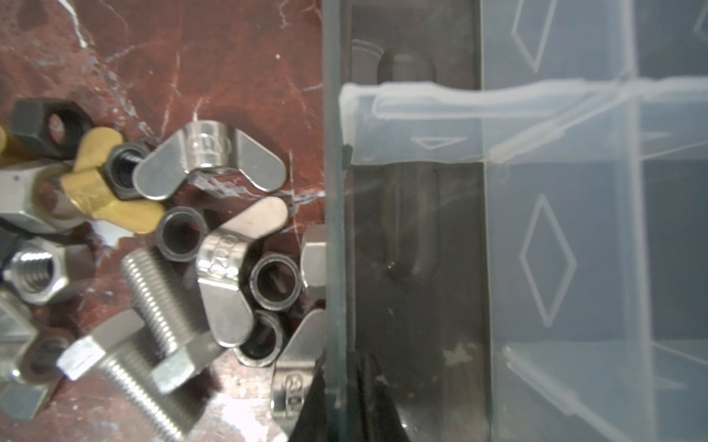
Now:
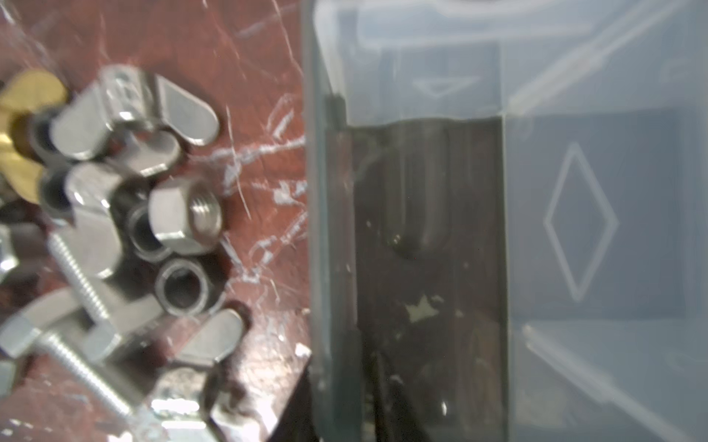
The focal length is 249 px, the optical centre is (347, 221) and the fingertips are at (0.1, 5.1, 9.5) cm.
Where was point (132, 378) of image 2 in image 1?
[184, 404]
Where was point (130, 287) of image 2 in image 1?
[195, 317]
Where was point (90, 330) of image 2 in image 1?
[159, 358]
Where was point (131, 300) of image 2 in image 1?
[197, 330]
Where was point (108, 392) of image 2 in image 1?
[163, 419]
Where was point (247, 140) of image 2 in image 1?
[307, 185]
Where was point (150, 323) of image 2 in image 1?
[212, 356]
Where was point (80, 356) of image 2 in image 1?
[140, 382]
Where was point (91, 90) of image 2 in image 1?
[176, 139]
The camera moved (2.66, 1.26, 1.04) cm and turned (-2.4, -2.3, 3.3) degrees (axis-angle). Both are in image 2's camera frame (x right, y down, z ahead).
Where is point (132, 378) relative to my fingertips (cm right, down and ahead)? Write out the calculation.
Same point in image 1: (184, 404)
Lens distortion: small
Without the rotation = (184, 404) rotated by (2.4, 2.3, -3.3) degrees = (212, 393)
Disparity in x = 212 − 132 = 80 px
Pixels from centre = 212 − 347 = -135 px
Depth = (focal length × move right − pixels from centre × move ahead) / disparity = (249 × 2.66 − (-135) × 1.04) / 80 = (662.34 − (-140.4)) / 80 = 802.74 / 80 = 10.0 cm
Right of the camera ≈ -8.7 cm
Down from the camera ≈ 5.9 cm
From the fingertips = (right, down, depth) − fingertips = (-8.7, 5.9, 10.0) − (0.1, 5.1, 9.5) = (-8.8, 0.8, 0.5) cm
Would closing now pinch that exact spot? no
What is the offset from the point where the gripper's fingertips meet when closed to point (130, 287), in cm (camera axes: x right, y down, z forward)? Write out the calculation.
Same point in image 1: (195, 317)
Lens distortion: small
Without the rotation = (195, 317) rotated by (2.4, 2.3, -3.3) degrees = (216, 311)
Disparity in x = 216 − 130 = 86 px
Pixels from centre = 216 − 347 = -131 px
Depth = (focal length × move right − pixels from centre × move ahead) / disparity = (249 × 2.66 − (-131) × 1.04) / 86 = (662.34 − (-136.24)) / 86 = 798.58 / 86 = 9.3 cm
Right of the camera ≈ -8.1 cm
Down from the camera ≈ 2.3 cm
From the fingertips = (right, down, depth) − fingertips = (-8.1, 2.3, 9.3) − (0.1, 5.1, 9.5) = (-8.2, -2.8, -0.2) cm
Would closing now pinch that exact spot? no
